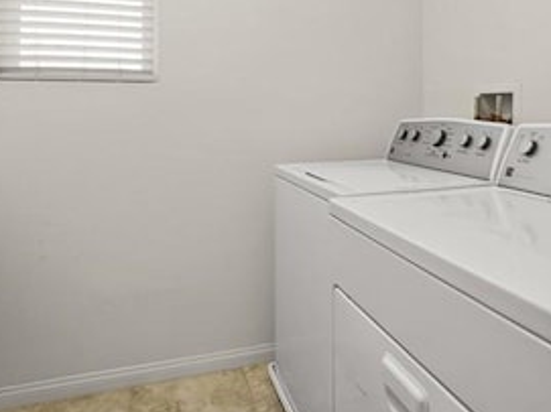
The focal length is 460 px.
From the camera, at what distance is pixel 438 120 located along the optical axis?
1562mm

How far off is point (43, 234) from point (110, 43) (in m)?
0.73

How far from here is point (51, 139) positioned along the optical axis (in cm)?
172

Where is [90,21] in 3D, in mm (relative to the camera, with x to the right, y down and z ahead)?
(-676, -699, 1659)

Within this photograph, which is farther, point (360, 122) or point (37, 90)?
point (360, 122)

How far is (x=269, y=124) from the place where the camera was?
1893 millimetres

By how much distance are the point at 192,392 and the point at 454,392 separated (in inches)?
56.0

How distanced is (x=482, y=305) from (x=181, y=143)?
145 cm

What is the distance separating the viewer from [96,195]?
70.8 inches

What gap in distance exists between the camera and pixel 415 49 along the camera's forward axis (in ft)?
6.53

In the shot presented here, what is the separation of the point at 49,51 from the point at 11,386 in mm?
1196

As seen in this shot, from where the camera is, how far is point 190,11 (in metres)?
1.72

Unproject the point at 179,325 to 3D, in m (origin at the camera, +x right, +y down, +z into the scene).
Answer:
(-0.36, 0.44, 1.97)

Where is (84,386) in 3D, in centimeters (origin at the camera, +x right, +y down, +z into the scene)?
(-69, 63, 192)

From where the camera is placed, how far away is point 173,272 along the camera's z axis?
193 cm

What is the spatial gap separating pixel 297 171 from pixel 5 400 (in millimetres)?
1312

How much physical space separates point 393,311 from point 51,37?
152 cm

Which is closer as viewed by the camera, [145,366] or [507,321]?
[507,321]

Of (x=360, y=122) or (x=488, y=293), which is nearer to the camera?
(x=488, y=293)

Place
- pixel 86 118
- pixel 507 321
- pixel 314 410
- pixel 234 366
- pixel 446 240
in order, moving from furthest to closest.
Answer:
pixel 234 366 > pixel 86 118 > pixel 314 410 > pixel 446 240 > pixel 507 321

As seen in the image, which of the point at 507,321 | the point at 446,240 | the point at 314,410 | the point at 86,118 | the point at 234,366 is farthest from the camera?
the point at 234,366

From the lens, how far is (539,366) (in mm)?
498

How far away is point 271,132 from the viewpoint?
190cm
